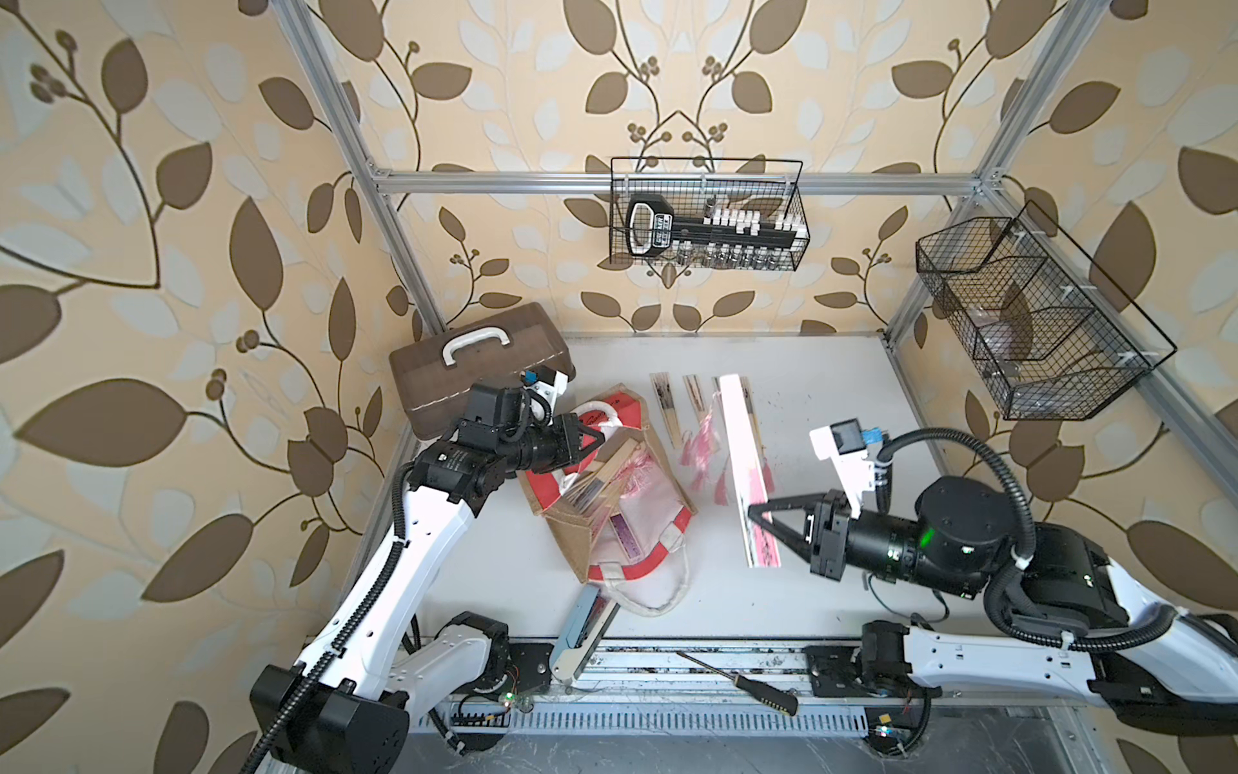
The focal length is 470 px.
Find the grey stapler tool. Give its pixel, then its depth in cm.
(593, 616), 77.9 cm
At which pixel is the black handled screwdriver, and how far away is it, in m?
(777, 698), 0.710 m
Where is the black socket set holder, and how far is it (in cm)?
(652, 229), 85.4 cm
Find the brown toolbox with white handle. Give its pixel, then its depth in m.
(438, 373), 0.895 m
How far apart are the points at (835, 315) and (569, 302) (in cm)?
67.7
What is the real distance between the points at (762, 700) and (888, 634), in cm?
21.2
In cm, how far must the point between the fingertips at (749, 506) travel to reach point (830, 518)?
10.3
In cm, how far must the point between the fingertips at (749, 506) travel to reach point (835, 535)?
10.7
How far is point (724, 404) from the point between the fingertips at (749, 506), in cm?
11.5
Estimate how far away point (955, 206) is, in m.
0.98
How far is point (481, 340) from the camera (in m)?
0.93
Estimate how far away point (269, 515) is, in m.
0.70
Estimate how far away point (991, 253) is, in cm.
87.0
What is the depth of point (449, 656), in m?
0.57
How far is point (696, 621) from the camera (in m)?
0.81
